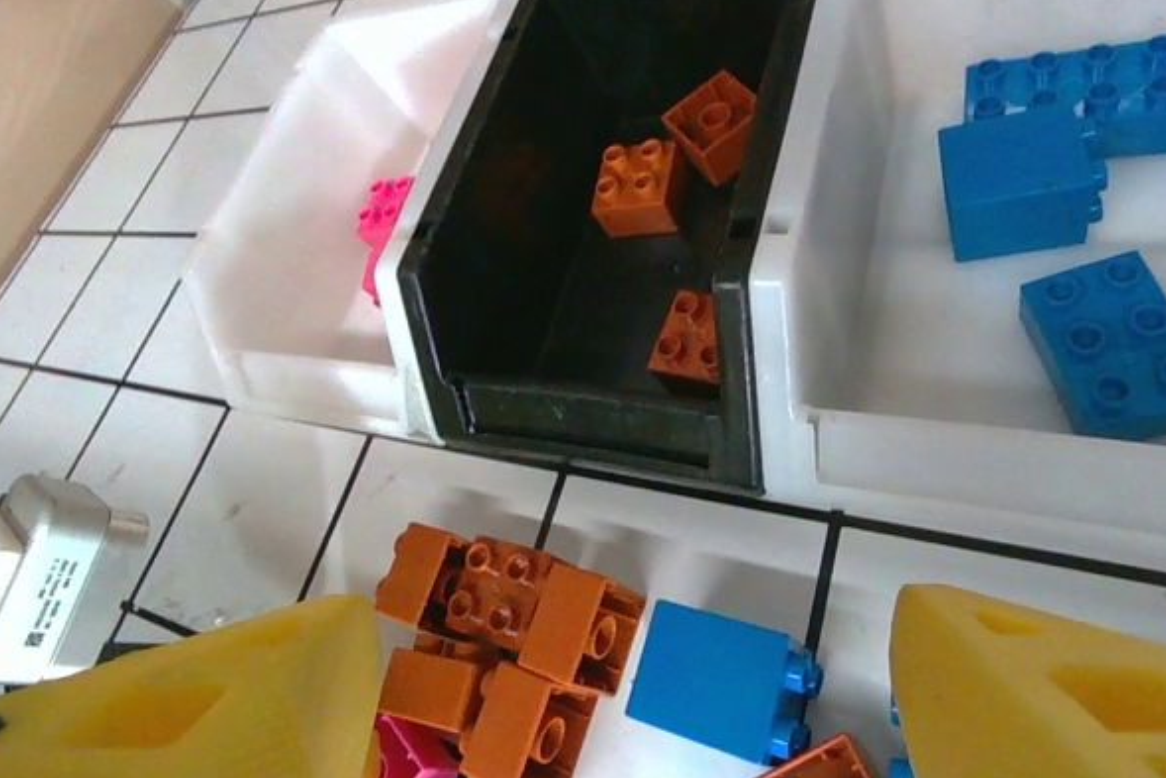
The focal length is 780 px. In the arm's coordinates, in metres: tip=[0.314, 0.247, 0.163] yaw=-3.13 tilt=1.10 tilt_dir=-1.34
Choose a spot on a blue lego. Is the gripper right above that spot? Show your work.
Blue lego: at (725, 683)
Spot straight below the gripper: (843, 749)
Gap right in the picture ≈ -0.026 m
Gap up in the picture ≈ 0.016 m
Picture right, in the arm's axes = (cos(yaw), sin(yaw)) = (cos(-3.13), sin(-3.13)) = (-1.000, -0.012)
Picture up, in the arm's axes = (-sin(yaw), cos(yaw)) = (0.012, -1.000)
Move = gap right × picture right + gap up × picture up = -0.026 × (-1.000, -0.012) + 0.016 × (0.012, -1.000) = (0.026, -0.016) m
New position = tip + move = (0.314, 0.247) + (0.026, -0.016) = (0.340, 0.231) m
Length of the move = √(0.026² + (-0.016)²) = 0.031 m
Lined up (within 0.02 m)? 0.031 ≥ 0.02, so no
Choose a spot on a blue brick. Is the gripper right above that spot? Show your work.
Blue brick: at (1131, 377)
Spot straight below the gripper: (843, 749)
Gap right in the picture ≈ 0.089 m
Gap up in the picture ≈ 0.081 m
Picture right, in the arm's axes = (cos(yaw), sin(yaw)) = (cos(-3.13), sin(-3.13)) = (-1.000, -0.012)
Picture up, in the arm's axes = (-sin(yaw), cos(yaw)) = (0.012, -1.000)
Move = gap right × picture right + gap up × picture up = 0.089 × (-1.000, -0.012) + 0.081 × (0.012, -1.000) = (-0.088, -0.082) m
New position = tip + move = (0.314, 0.247) + (-0.088, -0.082) = (0.226, 0.165) m
Length of the move = √((-0.088)² + (-0.082)²) = 0.120 m
Lined up (within 0.02 m)? 0.120 ≥ 0.02, so no
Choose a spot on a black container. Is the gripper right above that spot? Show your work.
Black container: at (537, 315)
Spot straight below the gripper: (843, 749)
Gap right in the picture ≈ -0.093 m
Gap up in the picture ≈ 0.160 m
Picture right, in the arm's axes = (cos(yaw), sin(yaw)) = (cos(-3.13), sin(-3.13)) = (-1.000, -0.012)
Picture up, in the arm's axes = (-sin(yaw), cos(yaw)) = (0.012, -1.000)
Move = gap right × picture right + gap up × picture up = -0.093 × (-1.000, -0.012) + 0.160 × (0.012, -1.000) = (0.095, -0.159) m
New position = tip + move = (0.314, 0.247) + (0.095, -0.159) = (0.409, 0.088) m
Length of the move = √(0.095² + (-0.159)²) = 0.185 m
Lined up (within 0.02 m)? 0.185 ≥ 0.02, so no
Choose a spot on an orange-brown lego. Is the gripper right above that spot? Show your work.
Orange-brown lego: at (642, 179)
Spot straight below the gripper: (843, 749)
Gap right in the picture ≈ -0.041 m
Gap up in the picture ≈ 0.200 m
Picture right, in the arm's axes = (cos(yaw), sin(yaw)) = (cos(-3.13), sin(-3.13)) = (-1.000, -0.012)
Picture up, in the arm's axes = (-sin(yaw), cos(yaw)) = (0.012, -1.000)
Move = gap right × picture right + gap up × picture up = -0.041 × (-1.000, -0.012) + 0.200 × (0.012, -1.000) = (0.043, -0.200) m
New position = tip + move = (0.314, 0.247) + (0.043, -0.200) = (0.357, 0.047) m
Length of the move = √(0.043² + (-0.200)²) = 0.205 m
Lined up (within 0.02 m)? 0.205 ≥ 0.02, so no
